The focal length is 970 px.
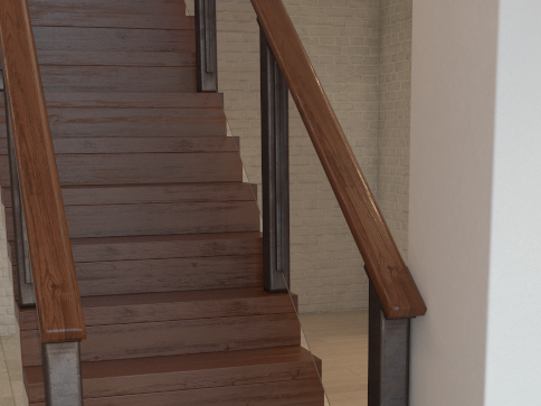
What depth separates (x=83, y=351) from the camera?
3.34m

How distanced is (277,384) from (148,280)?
2.24 ft

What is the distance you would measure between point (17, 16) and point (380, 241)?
1418 mm

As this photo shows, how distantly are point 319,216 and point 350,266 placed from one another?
0.30 m

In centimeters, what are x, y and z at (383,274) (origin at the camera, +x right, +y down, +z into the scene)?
(31, 19, 263)

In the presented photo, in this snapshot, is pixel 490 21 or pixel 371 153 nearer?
pixel 490 21

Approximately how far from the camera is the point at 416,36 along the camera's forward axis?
2625mm

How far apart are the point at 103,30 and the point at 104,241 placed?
4.77 ft

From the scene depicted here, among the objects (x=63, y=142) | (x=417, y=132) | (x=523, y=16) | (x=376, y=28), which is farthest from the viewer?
(x=376, y=28)

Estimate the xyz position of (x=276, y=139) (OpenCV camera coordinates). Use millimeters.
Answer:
(23, -219, 3554)

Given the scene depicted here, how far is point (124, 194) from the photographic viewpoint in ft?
12.6

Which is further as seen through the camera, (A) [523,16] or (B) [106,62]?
(B) [106,62]

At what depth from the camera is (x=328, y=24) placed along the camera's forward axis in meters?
8.29

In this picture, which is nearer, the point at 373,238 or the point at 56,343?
the point at 56,343

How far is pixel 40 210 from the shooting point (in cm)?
259

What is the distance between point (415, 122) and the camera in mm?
2634

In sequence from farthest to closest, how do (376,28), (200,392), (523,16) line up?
(376,28) → (200,392) → (523,16)

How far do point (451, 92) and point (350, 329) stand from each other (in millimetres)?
840

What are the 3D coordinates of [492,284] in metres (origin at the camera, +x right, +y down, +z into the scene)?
(0.52, 0.19, 2.27)

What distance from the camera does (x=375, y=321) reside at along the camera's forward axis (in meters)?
2.67

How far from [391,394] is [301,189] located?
93 centimetres

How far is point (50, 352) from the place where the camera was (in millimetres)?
2367

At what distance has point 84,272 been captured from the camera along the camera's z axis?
141 inches
